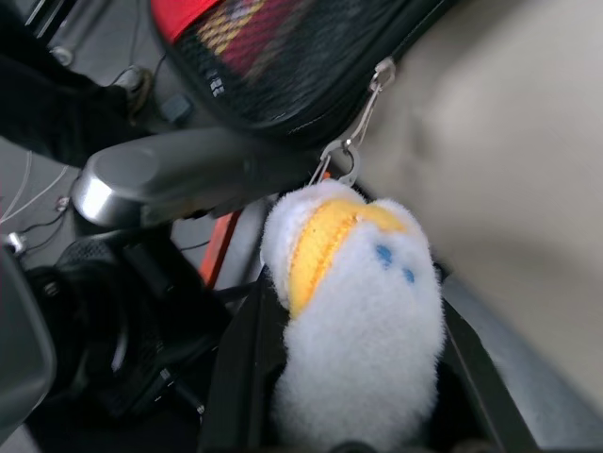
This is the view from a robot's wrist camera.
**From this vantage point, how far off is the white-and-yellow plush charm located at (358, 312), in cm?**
Close to 6.0 centimetres.

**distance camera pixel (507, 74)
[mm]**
I'd estimate 137 millimetres.

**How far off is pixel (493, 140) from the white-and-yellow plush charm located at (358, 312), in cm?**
My estimate is 11.1 centimetres.

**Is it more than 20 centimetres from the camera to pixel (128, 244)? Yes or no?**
yes

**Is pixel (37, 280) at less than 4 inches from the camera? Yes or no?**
no

